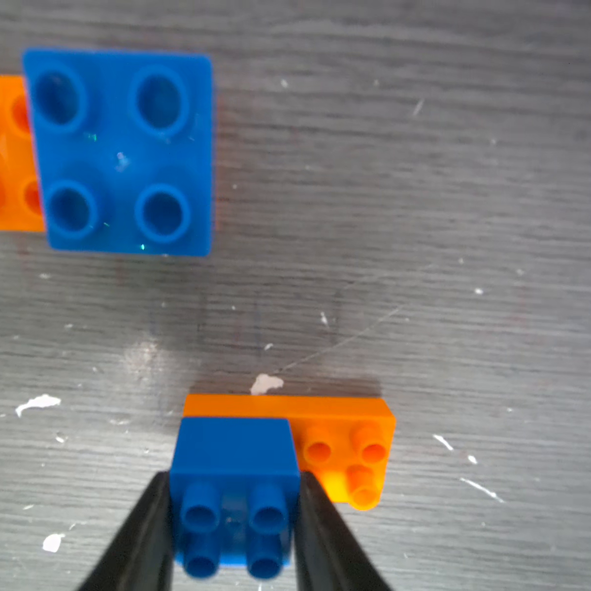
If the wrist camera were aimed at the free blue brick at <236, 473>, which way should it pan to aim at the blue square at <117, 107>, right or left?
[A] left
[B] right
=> A
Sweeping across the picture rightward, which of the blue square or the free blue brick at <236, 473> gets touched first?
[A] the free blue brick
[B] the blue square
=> B
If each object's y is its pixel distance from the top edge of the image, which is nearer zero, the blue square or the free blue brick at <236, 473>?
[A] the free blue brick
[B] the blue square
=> B
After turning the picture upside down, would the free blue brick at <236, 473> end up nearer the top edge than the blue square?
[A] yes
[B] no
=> A
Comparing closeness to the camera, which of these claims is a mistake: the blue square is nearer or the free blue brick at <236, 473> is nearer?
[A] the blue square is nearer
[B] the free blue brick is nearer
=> B
